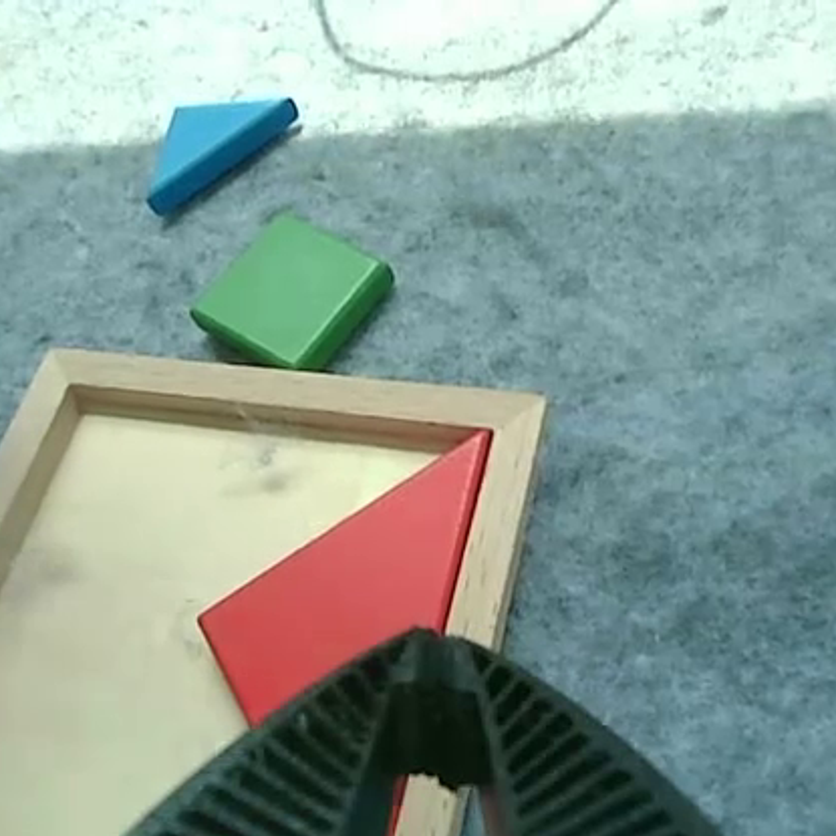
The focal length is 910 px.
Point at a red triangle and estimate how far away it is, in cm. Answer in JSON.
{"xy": [377, 575], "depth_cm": 17.4}
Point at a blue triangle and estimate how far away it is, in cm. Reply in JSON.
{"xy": [212, 140], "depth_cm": 23.9}
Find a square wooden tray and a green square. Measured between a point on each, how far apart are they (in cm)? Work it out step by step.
Square wooden tray: pixel (55, 693), depth ≈ 18.1 cm
Green square: pixel (297, 293), depth ≈ 21.1 cm
Offset across the image ≈ 9.5 cm
Depth offset = 21.1 − 18.1 = 3.0 cm
Distance = √(offset across the image² + depth offset²) = √(9.5² + 3.0²) = 10.0 cm
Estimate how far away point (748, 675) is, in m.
0.164
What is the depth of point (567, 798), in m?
0.093
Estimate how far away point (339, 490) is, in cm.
19.1
